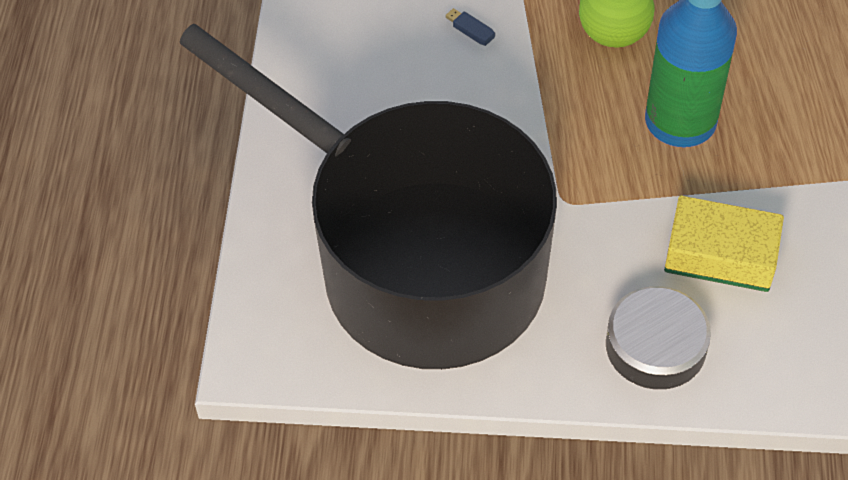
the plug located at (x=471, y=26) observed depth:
1.56 metres
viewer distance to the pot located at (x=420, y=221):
1.44 metres
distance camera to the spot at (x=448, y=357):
1.34 metres
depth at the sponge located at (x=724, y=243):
1.38 metres
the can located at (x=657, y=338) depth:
1.33 metres
